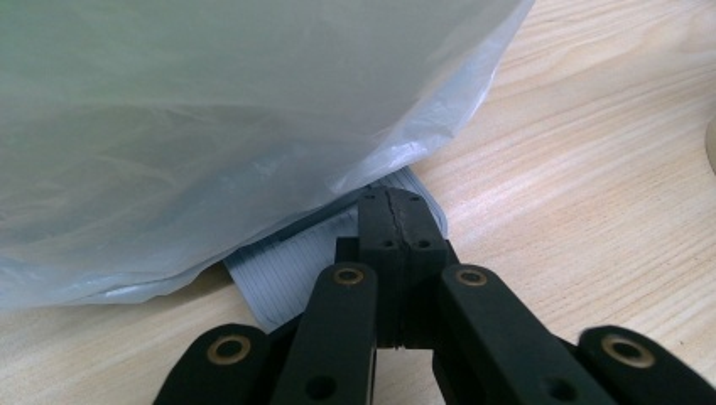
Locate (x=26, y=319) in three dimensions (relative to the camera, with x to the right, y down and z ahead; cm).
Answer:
(-9.9, 3.5, 10.9)

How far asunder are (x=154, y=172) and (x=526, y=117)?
160 mm

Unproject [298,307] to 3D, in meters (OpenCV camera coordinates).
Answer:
(-0.015, 0.025, 0.089)

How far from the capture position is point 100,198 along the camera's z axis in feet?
0.202

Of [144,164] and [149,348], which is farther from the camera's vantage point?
[149,348]

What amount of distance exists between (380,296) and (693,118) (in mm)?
194

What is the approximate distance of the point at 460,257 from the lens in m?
0.126

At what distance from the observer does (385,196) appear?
10.2cm

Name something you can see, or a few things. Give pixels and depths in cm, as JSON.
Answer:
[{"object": "white bag", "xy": [211, 127], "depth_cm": 6.2}]

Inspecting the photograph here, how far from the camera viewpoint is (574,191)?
0.146 m

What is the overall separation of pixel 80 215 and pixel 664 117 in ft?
0.755

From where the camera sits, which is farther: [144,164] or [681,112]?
[681,112]

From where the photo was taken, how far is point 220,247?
89 millimetres

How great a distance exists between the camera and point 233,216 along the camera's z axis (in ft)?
0.284

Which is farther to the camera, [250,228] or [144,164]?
[250,228]

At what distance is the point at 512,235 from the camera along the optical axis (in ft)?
0.435

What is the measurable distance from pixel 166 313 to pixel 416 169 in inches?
4.00

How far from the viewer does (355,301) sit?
64 mm
